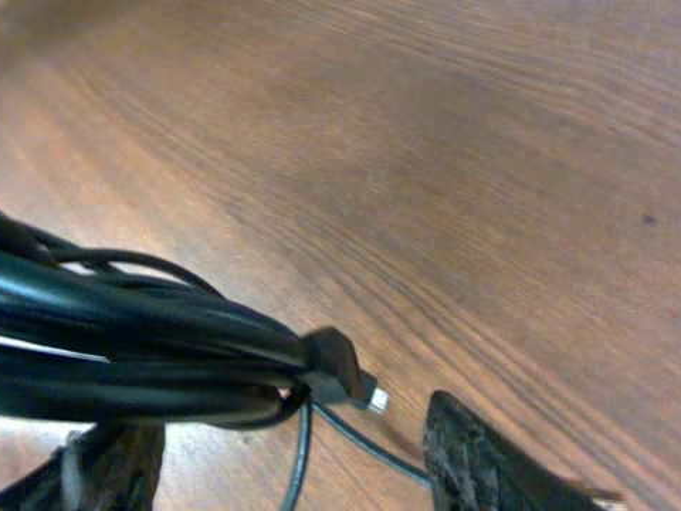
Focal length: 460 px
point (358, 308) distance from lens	27.9 centimeters
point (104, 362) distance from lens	7.0 centimeters
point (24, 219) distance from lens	43.3 centimeters
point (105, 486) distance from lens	6.4 centimeters
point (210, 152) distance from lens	37.3 centimeters
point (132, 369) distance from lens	7.2 centimeters
